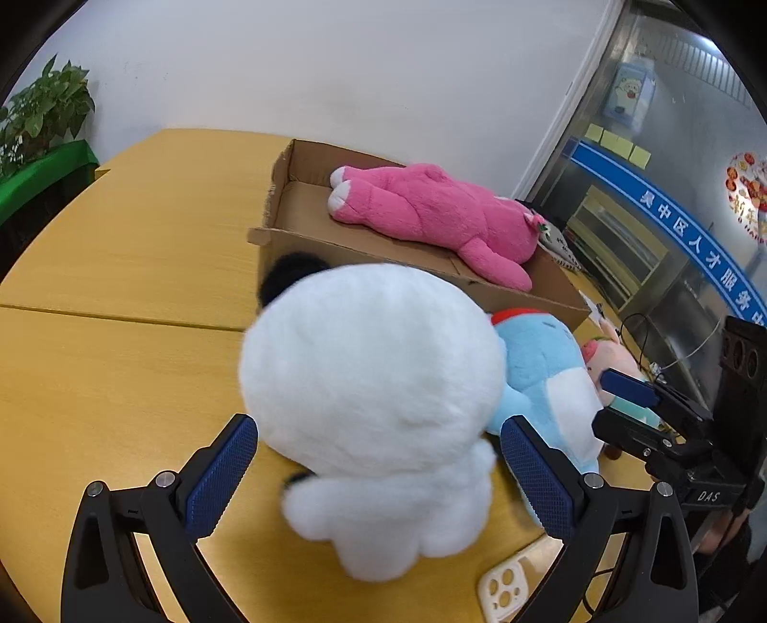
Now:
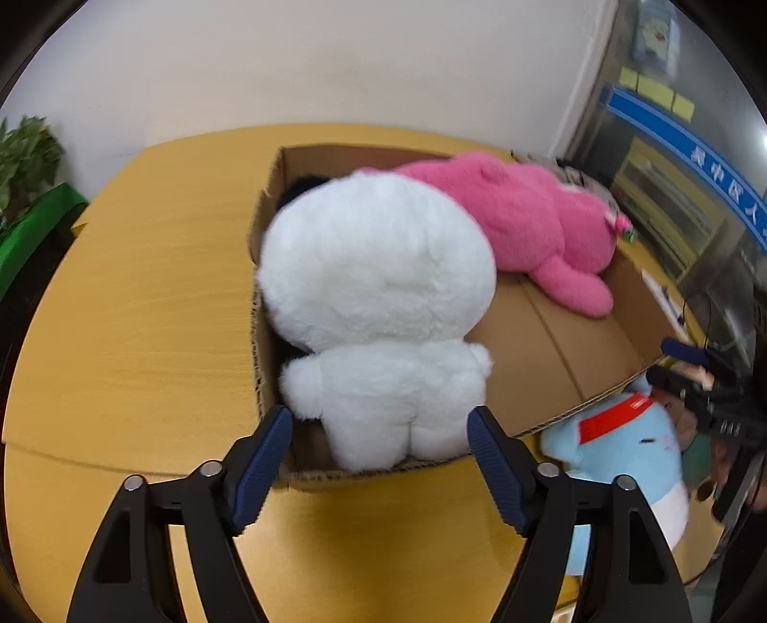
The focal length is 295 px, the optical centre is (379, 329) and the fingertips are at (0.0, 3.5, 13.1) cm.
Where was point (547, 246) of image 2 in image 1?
[470, 228]
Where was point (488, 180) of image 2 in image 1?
[429, 177]
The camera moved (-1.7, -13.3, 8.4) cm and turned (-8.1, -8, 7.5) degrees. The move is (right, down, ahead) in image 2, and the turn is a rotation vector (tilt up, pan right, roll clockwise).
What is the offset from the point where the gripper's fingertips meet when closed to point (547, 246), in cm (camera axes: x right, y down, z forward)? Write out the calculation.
Same point in image 1: (470, 228)
Lens distortion: significant, but it mostly cancels in the depth
Without the rotation = (470, 228) rotated by (8.1, 8, -7.5) degrees = (506, 156)
Shift in y = 156 - 246 = -90 px
Pixels from centre = 156 - 329 = -173 px
Depth = (focal length * move down - pixels from centre * move ahead) / shift = (295 * (-13.3) - (-173) * 8.4) / (-90) = (-3923.5 - (-1453.2)) / (-90) = -2470.3 / (-90) = 27.4 cm
Right of the camera ~ 18.2 cm
Down from the camera ~ -9.0 cm
Offset = (right, down, depth) - fingertips = (18.2, -9.0, 27.4) - (0.0, 3.5, 13.1) = (18.2, -12.5, 14.3) cm
Between the fingers? no
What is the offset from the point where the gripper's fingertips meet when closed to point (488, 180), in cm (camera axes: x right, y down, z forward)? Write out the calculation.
Same point in image 1: (429, 177)
Lens distortion: too large to triangulate
Depth by eye ~ 24.3 cm
Right of the camera ~ 10.4 cm
Down from the camera ~ -14.2 cm
Offset = (right, down, depth) - fingertips = (10.4, -14.2, 24.3) - (0.0, 3.5, 13.1) = (10.4, -17.7, 11.2) cm
Between the fingers? no
